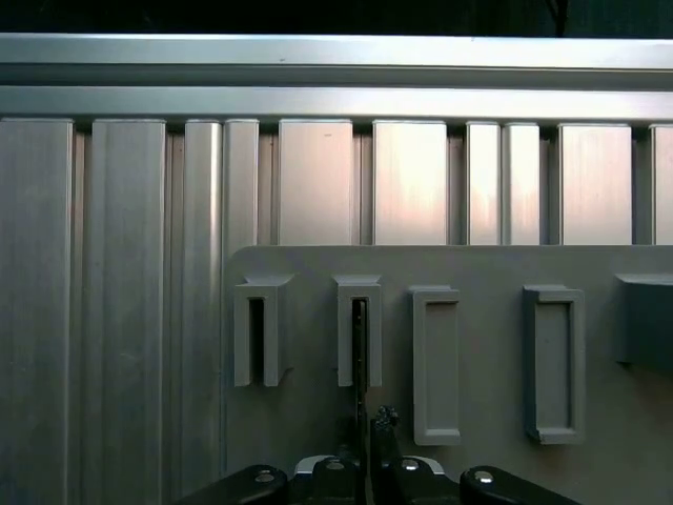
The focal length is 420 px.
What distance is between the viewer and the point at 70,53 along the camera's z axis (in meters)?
0.17

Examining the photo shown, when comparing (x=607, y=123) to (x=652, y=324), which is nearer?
(x=652, y=324)

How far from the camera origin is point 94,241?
174 mm

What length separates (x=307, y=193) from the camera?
0.17 meters

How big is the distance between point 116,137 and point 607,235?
21.2cm

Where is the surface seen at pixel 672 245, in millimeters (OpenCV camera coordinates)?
(141, -5, 172)

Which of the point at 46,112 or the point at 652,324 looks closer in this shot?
the point at 652,324

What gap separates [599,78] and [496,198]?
0.228ft

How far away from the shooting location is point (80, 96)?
174 millimetres

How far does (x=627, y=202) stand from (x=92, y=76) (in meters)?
0.23

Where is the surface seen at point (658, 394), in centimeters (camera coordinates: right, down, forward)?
(13.3, 5.6, 16.9)

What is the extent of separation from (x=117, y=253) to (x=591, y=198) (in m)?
0.20

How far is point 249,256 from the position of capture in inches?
6.65

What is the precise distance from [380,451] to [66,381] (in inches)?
5.33

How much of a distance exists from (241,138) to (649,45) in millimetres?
178

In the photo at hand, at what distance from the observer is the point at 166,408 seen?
0.567ft

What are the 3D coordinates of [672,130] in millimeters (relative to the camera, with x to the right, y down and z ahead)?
(145, -55, 177)

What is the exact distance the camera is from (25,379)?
0.567 feet

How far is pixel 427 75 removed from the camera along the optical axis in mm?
176

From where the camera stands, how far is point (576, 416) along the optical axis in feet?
0.51
